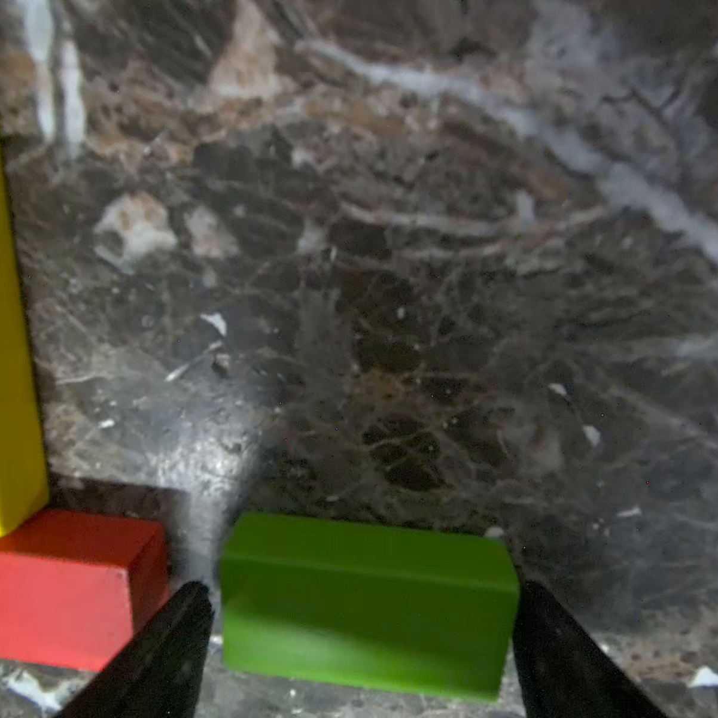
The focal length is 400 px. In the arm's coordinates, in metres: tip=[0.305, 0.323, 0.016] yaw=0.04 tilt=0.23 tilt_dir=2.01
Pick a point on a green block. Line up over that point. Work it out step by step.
Green block: at (367, 596)
Spot straight below the gripper: (360, 594)
Gap right in the picture ≈ 0.002 m
Gap up in the picture ≈ 0.011 m
Picture right, in the arm's axes = (cos(yaw), sin(yaw)) = (cos(0.04), sin(0.04)) = (0.999, 0.040)
Picture up, in the arm's axes = (-sin(yaw), cos(yaw)) = (-0.040, 0.999)
Move = gap right · picture right + gap up · picture up = 0.002 · (0.999, 0.040) + 0.011 · (-0.040, 0.999) = (0.002, 0.011) m
Goal = tip + move = (0.305, 0.323) + (0.002, 0.011) = (0.307, 0.334) m
Length of the move = √(0.002² + 0.011²) = 0.011 m
Lined up before the move (within 0.02 m)? 0.011 < 0.02, so yes
